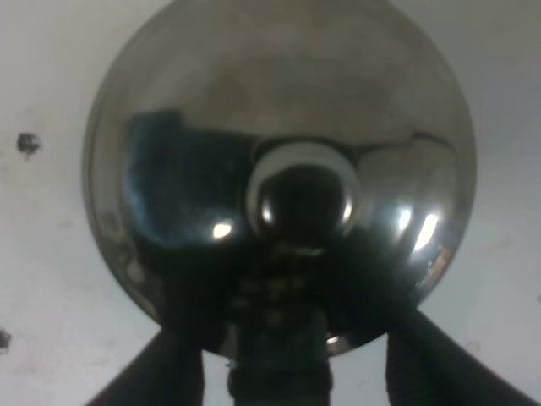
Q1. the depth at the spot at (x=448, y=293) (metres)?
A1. 0.196 m

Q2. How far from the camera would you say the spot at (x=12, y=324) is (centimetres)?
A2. 18.7 cm

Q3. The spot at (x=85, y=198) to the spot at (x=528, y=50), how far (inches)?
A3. 6.5 in

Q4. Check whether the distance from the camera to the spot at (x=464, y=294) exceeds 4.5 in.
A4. yes

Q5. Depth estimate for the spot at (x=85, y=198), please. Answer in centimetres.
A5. 18.2 cm

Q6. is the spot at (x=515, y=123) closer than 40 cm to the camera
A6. yes

